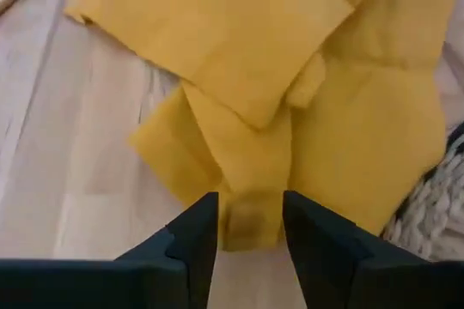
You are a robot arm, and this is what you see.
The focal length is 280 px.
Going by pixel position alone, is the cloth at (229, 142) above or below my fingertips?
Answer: above
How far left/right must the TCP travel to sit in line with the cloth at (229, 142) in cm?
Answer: left 0.9
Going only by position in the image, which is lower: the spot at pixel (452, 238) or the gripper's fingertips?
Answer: the spot at pixel (452, 238)
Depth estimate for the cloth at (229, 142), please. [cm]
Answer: 12.9
